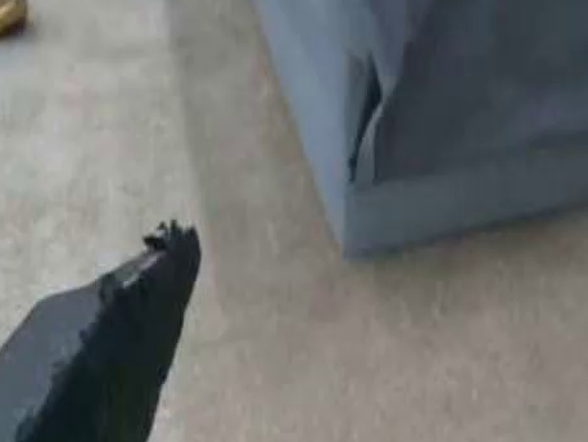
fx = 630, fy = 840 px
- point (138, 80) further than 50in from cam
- No
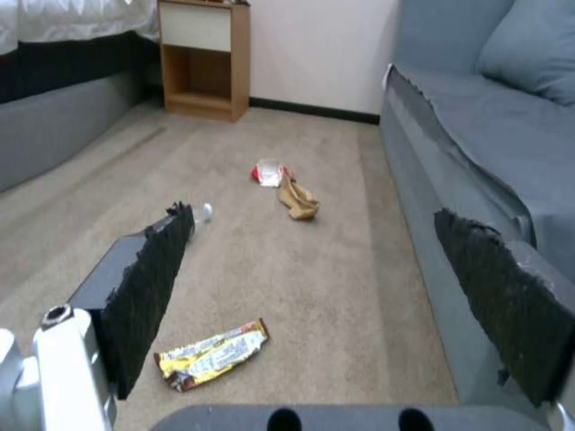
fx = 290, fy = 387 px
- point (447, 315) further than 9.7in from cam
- Yes
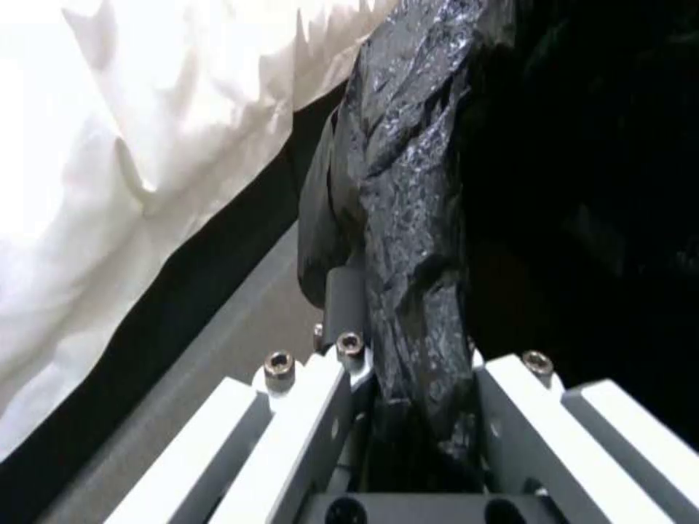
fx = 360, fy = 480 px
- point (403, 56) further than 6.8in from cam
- No
